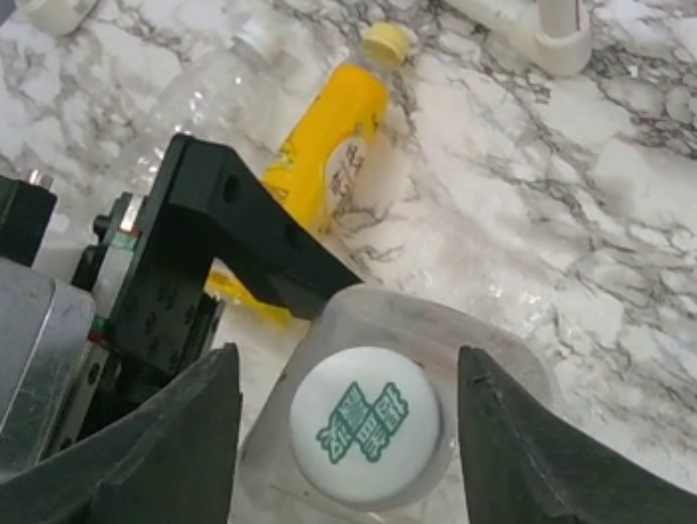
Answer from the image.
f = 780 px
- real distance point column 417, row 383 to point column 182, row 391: 4.5 centimetres
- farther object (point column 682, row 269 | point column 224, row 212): Point column 682, row 269
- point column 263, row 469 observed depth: 20.6 centimetres
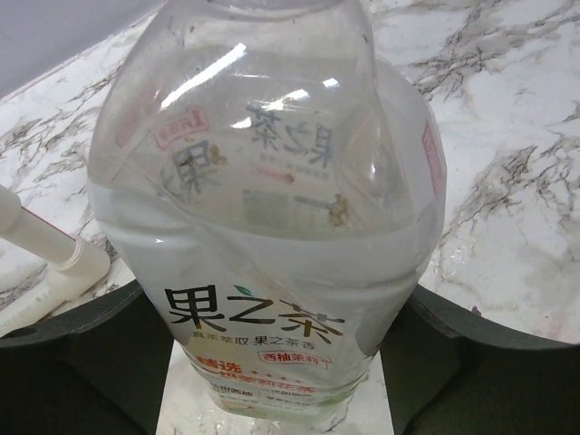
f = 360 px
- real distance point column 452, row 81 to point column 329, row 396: 35.9 centimetres
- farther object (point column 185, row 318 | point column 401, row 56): Point column 401, row 56
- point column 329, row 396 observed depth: 13.0 centimetres
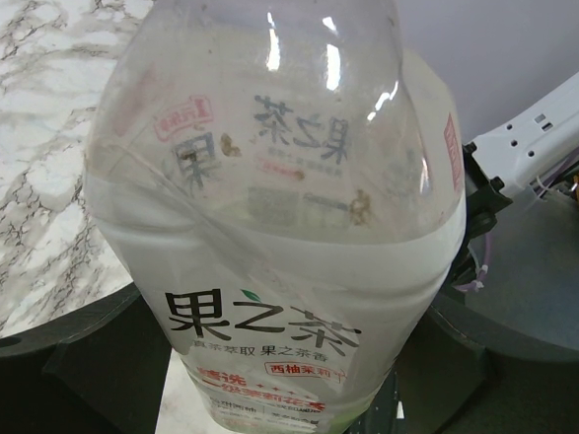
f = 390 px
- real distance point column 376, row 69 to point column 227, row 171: 3.7 centimetres
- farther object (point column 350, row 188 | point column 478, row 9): Point column 478, row 9
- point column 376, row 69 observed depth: 7.9 centimetres
